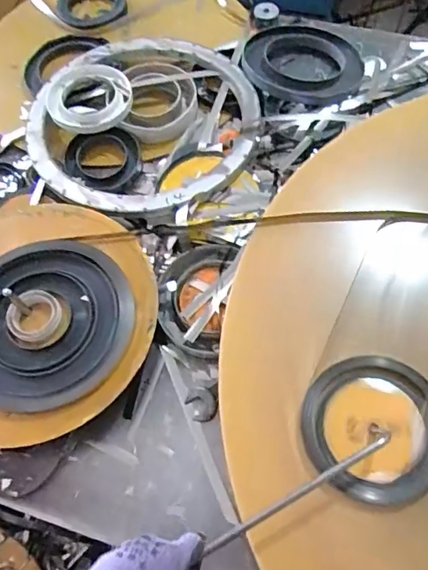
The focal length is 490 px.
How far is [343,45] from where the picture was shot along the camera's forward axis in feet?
2.576

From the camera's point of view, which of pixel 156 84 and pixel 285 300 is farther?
pixel 156 84

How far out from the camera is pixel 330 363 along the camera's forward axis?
521 millimetres

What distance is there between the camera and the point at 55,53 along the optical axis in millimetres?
838

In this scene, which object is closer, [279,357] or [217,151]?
[279,357]

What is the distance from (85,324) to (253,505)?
265 millimetres

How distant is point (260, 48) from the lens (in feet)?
2.614

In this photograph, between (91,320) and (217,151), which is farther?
(217,151)

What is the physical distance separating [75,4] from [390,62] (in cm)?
56.6

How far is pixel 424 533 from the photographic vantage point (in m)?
0.444

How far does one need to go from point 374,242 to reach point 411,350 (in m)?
0.137

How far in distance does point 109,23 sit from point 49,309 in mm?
599

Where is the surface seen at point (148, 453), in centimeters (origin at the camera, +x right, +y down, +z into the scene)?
(-7.3, 18.8, 54.7)

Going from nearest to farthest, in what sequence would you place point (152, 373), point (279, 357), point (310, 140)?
point (279, 357) < point (152, 373) < point (310, 140)

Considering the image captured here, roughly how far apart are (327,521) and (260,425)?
0.350 ft

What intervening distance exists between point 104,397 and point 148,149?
37.6 centimetres

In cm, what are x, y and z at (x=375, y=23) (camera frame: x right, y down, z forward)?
(66.8, -108.5, 201.7)

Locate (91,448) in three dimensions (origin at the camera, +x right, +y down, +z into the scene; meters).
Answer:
(-0.137, 0.184, 0.554)

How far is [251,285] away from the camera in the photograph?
0.575 metres

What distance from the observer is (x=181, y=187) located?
2.204ft

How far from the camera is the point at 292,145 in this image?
73.1cm

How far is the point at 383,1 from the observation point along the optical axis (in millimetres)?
1964

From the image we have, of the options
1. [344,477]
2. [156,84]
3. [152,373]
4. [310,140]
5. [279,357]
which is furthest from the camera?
[156,84]
